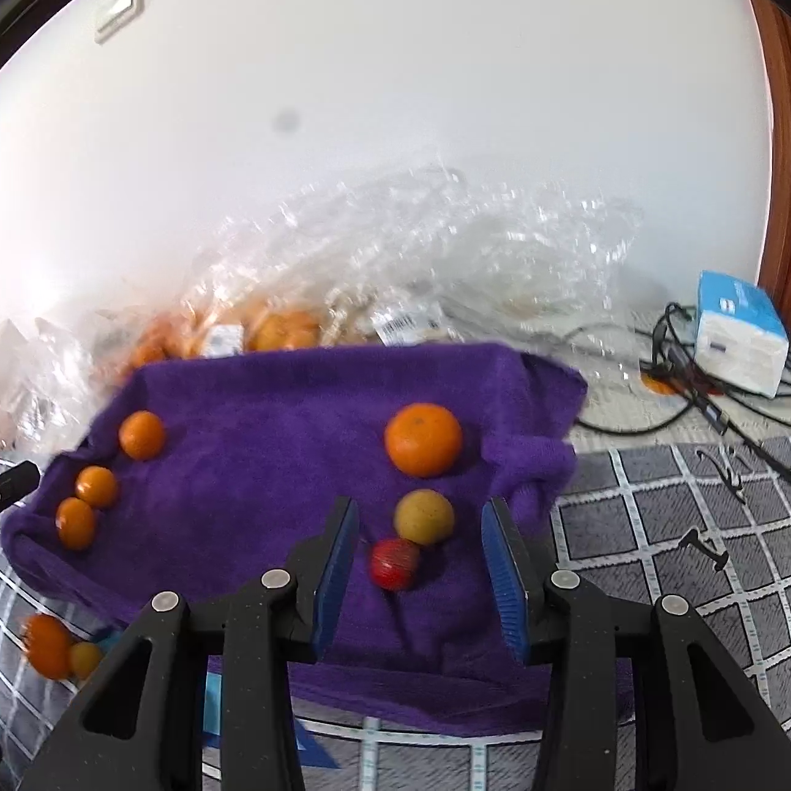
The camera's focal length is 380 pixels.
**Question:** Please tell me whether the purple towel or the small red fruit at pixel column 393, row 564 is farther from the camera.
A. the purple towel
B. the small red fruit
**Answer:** A. the purple towel

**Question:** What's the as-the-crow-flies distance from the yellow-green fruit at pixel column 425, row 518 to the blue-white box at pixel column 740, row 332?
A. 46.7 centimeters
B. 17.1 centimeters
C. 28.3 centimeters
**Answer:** C. 28.3 centimeters

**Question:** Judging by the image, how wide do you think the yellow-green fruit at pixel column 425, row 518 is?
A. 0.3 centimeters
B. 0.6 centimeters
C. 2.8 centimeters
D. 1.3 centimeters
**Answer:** C. 2.8 centimeters

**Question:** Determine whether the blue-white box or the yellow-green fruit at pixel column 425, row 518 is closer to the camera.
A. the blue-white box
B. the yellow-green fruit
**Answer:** B. the yellow-green fruit

